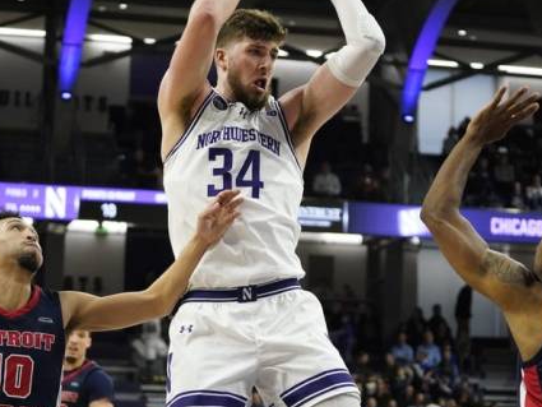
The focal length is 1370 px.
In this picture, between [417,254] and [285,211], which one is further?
[417,254]

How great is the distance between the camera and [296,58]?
3326 cm

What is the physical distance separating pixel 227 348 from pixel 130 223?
899 inches

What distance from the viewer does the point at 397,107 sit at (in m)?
33.8

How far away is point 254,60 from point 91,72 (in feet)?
101

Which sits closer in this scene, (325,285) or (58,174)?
(58,174)

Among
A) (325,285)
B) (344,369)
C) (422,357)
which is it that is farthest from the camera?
(325,285)

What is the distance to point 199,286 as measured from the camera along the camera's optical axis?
6437 millimetres

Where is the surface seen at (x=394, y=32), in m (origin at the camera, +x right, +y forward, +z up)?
(2.97, 33.10, 4.11)

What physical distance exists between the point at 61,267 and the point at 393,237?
780 cm

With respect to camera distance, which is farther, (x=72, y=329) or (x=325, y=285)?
(x=325, y=285)

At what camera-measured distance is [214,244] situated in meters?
6.36

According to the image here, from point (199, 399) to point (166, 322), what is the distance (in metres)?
24.7

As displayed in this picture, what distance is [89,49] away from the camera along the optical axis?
36923mm

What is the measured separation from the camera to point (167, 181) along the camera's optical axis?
6662 mm

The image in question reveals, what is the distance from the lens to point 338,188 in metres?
31.8

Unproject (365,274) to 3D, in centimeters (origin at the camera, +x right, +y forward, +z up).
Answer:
(260, 3780, -197)

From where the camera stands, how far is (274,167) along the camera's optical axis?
6.61m

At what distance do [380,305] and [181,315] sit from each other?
2950cm

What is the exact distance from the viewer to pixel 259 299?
20.8ft

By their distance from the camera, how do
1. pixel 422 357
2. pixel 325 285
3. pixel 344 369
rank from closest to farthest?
pixel 344 369 → pixel 422 357 → pixel 325 285

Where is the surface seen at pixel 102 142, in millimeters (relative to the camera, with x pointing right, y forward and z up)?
(-4312, 35246, 1567)

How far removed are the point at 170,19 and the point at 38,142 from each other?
4800mm
